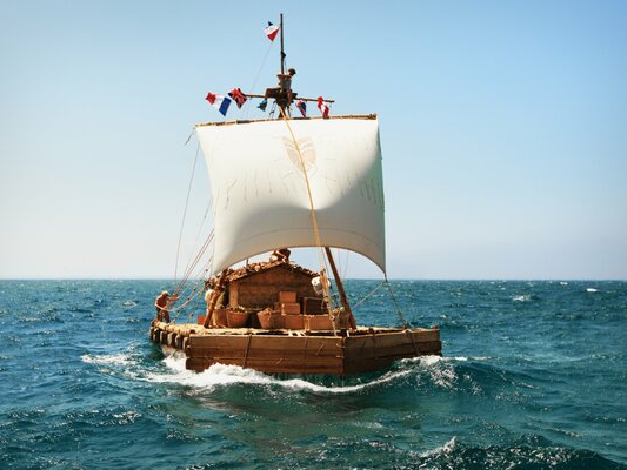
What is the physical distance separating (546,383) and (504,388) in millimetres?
2571

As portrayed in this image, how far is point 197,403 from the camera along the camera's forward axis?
1702 centimetres

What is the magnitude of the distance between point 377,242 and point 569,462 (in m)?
13.2

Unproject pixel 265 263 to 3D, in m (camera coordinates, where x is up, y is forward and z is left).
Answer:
(-1.12, 24.69, 1.88)

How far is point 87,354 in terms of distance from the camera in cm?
2917

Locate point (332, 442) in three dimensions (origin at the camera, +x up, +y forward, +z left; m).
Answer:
(-4.42, 13.52, -0.40)

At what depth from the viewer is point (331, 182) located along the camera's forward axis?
23810 millimetres

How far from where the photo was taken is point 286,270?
2435 centimetres

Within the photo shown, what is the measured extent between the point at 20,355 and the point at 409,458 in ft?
72.5

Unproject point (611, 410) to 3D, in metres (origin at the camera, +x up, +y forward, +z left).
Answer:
(-4.86, 17.63, -8.22)

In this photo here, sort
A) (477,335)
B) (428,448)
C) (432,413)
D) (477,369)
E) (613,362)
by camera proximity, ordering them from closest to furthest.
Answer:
(428,448) < (432,413) < (477,369) < (613,362) < (477,335)

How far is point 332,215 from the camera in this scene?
23186mm

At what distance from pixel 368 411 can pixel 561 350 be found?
19.3 metres

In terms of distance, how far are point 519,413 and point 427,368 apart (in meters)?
3.70

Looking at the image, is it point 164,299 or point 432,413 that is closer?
point 432,413

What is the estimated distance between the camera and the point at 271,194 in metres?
23.6

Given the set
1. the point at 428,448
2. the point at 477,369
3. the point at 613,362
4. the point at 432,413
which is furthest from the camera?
the point at 613,362

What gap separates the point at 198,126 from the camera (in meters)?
26.3

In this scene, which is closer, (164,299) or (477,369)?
(477,369)

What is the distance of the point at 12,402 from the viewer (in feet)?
58.6

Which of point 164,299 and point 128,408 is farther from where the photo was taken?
point 164,299

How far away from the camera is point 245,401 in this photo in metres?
16.9

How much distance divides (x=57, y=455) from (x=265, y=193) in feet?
42.5
